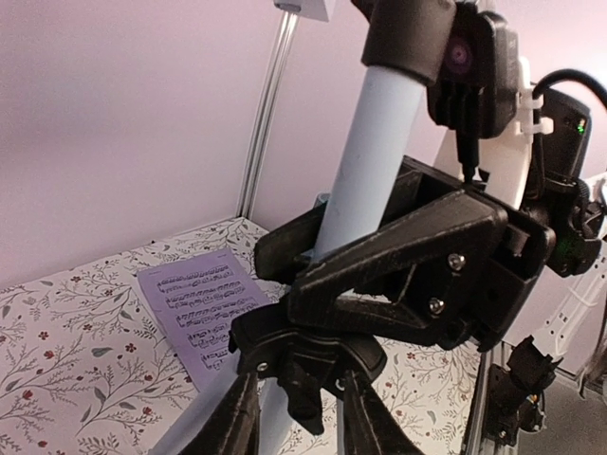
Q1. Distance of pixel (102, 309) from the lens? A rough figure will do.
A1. 0.45 meters

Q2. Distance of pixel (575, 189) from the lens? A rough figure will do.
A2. 0.17 meters

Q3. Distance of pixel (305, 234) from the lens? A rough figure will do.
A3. 0.11 meters

